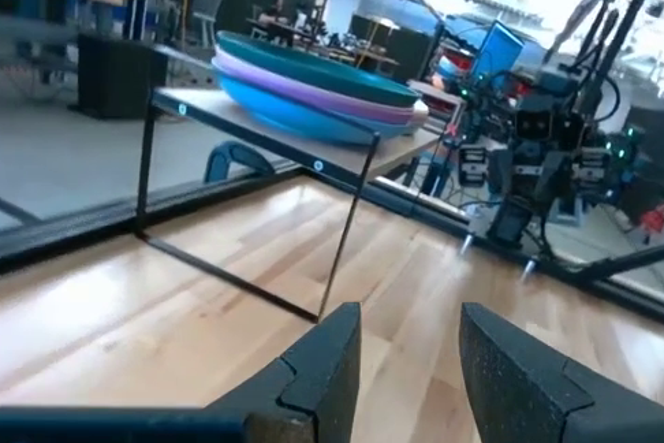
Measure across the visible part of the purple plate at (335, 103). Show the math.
Actual size ~ 17.2 cm
Edge pixels: (214, 61), (408, 121)
Size in the image = sqrt((408 - 214)**2 + (121 - 61)**2) = 203 px
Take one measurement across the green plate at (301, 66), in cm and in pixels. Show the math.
Actual size ~ 17.0 cm
Edge pixels: (219, 42), (414, 100)
Size in the image = sqrt((414 - 219)**2 + (100 - 42)**2) = 203 px
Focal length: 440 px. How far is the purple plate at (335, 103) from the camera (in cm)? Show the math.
Distance = focal length * actual size / size in the image = 440 * 17.2 / 203 = 37.3 cm
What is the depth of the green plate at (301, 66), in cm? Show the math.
Distance = focal length * actual size / size in the image = 440 * 17.0 / 203 = 36.8 cm
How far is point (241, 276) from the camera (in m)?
0.432
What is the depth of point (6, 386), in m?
0.252
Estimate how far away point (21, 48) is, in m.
3.079
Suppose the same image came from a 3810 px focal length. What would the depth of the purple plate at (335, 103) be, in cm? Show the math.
Distance = focal length * actual size / size in the image = 3810 * 17.2 / 203 = 322.8 cm
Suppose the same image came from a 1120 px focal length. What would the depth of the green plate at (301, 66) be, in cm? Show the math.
Distance = focal length * actual size / size in the image = 1120 * 17.0 / 203 = 93.8 cm
